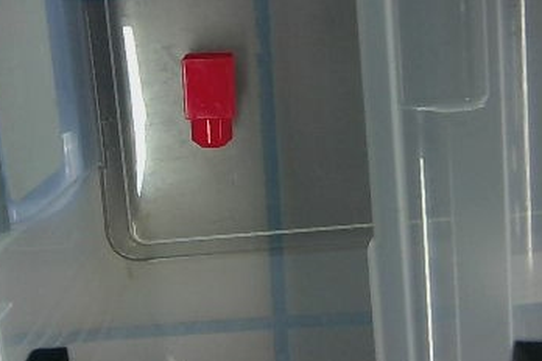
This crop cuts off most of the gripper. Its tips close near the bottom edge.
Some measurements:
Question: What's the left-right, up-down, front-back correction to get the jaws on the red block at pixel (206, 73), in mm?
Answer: 29 left, 43 up, 276 forward

